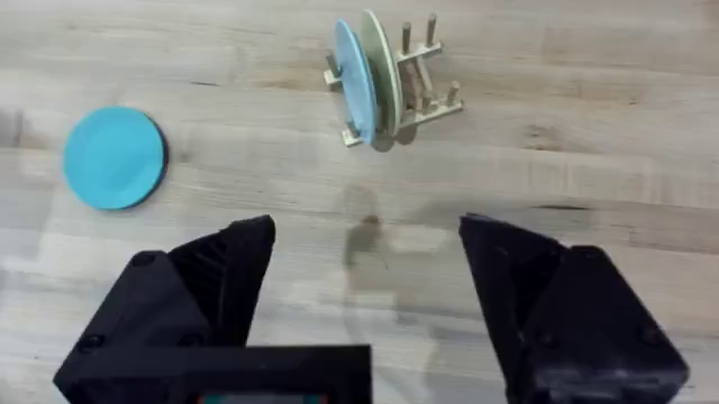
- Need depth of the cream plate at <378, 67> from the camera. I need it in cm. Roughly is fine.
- About 34 centimeters.
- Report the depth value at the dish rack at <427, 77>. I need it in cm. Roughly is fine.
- About 43 centimeters.
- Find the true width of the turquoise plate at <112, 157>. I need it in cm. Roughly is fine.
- About 12 centimeters.
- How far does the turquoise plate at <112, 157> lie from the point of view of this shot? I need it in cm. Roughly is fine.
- About 46 centimeters.
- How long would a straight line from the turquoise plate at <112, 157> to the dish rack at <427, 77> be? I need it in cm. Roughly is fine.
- About 36 centimeters.
